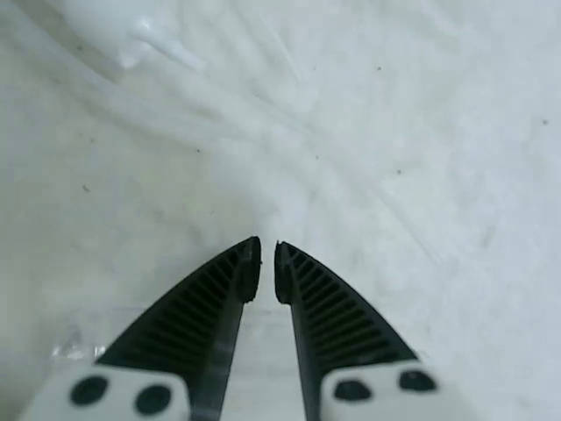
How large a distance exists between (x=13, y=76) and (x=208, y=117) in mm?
66

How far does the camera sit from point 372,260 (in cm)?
16.4

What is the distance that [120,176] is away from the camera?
0.14m

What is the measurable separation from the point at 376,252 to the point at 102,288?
0.11m

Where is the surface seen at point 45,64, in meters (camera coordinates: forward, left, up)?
(0.135, 0.083, 0.050)

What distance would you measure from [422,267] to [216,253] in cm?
8.7

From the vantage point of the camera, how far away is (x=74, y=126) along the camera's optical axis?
0.14 metres

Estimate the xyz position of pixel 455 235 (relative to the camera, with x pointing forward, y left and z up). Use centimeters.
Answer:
(17.1, -7.2, -1.1)

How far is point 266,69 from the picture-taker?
150 millimetres

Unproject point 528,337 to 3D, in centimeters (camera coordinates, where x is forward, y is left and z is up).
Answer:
(18.4, -11.2, -5.9)

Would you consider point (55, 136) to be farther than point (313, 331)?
Yes

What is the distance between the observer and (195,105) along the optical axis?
145 millimetres

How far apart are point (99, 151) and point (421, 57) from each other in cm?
12.9

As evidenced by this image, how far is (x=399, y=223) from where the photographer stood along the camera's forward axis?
0.17 metres

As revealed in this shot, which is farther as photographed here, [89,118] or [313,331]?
[89,118]

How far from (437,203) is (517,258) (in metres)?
0.05

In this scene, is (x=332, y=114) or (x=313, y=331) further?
(x=332, y=114)

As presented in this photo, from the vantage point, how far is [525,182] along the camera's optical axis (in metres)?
0.18

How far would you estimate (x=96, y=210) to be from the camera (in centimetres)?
14.4

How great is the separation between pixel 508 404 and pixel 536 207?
0.308 ft

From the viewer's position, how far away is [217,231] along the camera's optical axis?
151mm
